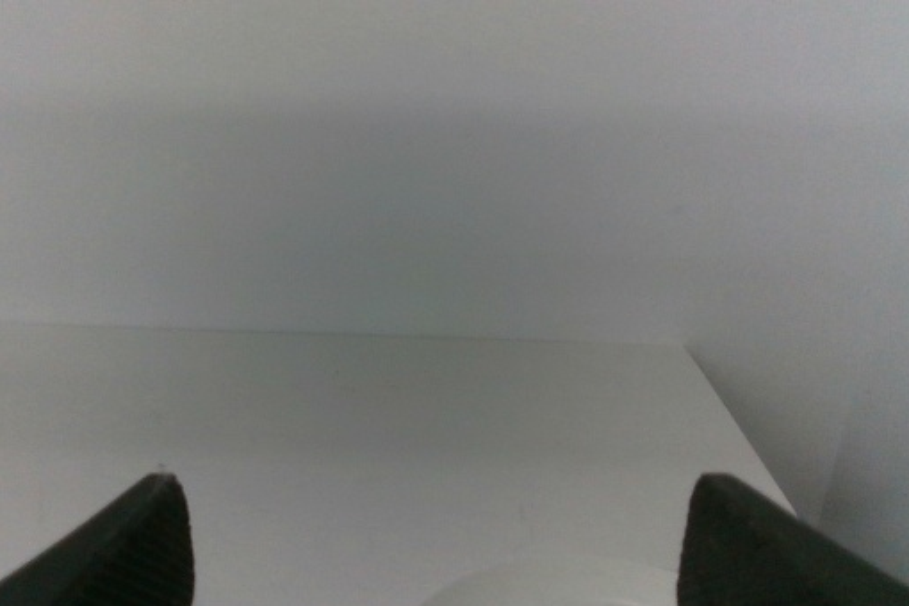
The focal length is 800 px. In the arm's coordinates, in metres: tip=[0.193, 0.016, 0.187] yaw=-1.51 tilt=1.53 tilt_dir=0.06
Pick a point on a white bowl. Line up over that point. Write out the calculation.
White bowl: at (574, 605)
Where the gripper would land: below the image
Offset right in the image ≈ 0.085 m
Offset up in the image ≈ 0.197 m
Image right, in the arm's axes = (cos(yaw), sin(yaw)) = (cos(-1.51), sin(-1.51)) = (0.061, -0.998)
Image up, in the arm's axes = (-sin(yaw), cos(yaw)) = (0.998, 0.061)
Move = offset right * image right + offset up * image up = 0.085 * (0.061, -0.998) + 0.197 * (0.998, 0.061) = (0.202, -0.073) m
Target = tip + move = (0.193, 0.016) + (0.202, -0.073) = (0.395, -0.057) m
Distance to move = sqrt(0.202^2 + (-0.073)^2) = 0.215 m
Already lined up (within 0.02 m)? 0.215 >= 0.02, so no
